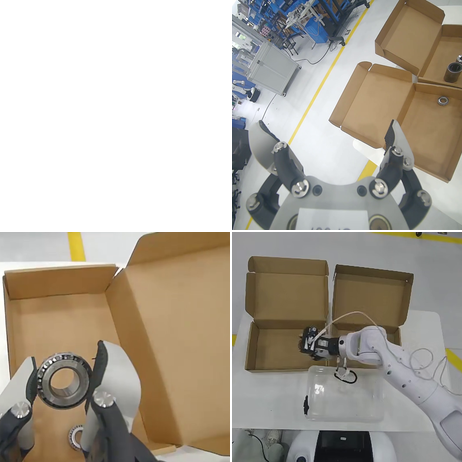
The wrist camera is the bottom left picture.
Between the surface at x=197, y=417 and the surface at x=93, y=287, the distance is 0.28m.
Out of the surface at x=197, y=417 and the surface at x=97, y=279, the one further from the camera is the surface at x=97, y=279.
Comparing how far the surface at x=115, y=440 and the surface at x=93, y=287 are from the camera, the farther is the surface at x=93, y=287.
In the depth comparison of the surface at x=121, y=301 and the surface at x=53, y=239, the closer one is the surface at x=121, y=301.
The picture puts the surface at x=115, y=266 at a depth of 0.37m.
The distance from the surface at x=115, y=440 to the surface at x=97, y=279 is 0.35m.
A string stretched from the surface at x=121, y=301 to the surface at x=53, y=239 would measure 1.14m.
